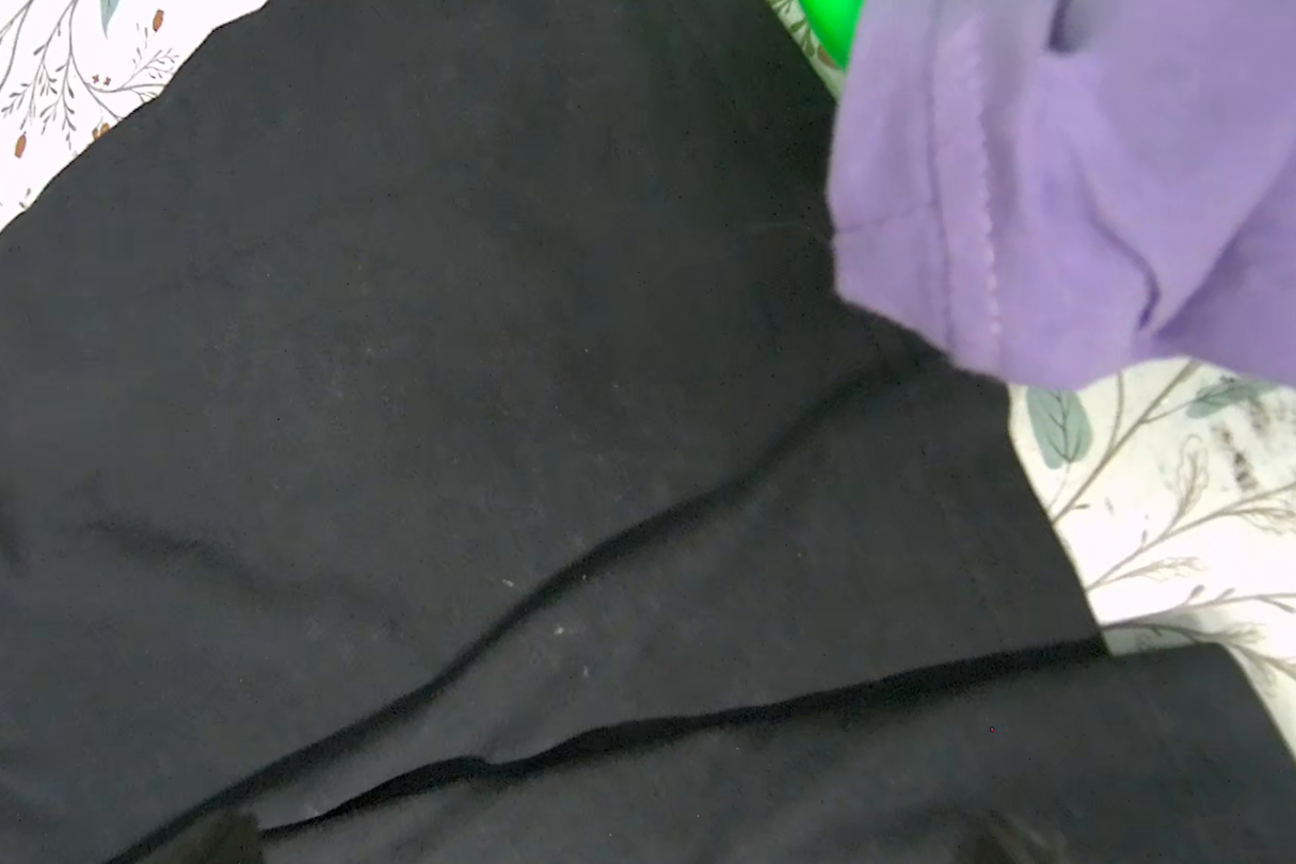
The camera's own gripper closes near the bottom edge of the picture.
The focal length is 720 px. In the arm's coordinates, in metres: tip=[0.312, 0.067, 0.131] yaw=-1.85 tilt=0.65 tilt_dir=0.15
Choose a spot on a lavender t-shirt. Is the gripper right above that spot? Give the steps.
Lavender t-shirt: at (1176, 150)
Going straight down, the gripper lands at: (731, 676)
Offset right in the image ≈ 0.069 m
Offset up in the image ≈ 0.078 m
Image right, in the arm's axes = (cos(yaw), sin(yaw)) = (cos(-1.85), sin(-1.85)) = (-0.276, -0.961)
Image up, in the arm's axes = (-sin(yaw), cos(yaw)) = (0.961, -0.276)
Move = offset right × image right + offset up × image up = 0.069 × (-0.276, -0.961) + 0.078 × (0.961, -0.276) = (0.056, -0.088) m
Target = tip + move = (0.312, 0.067) + (0.056, -0.088) = (0.368, -0.021) m
Length of the move = √(0.056² + (-0.088)²) = 0.104 m
Lined up (within 0.02 m)? 0.104 ≥ 0.02, so no
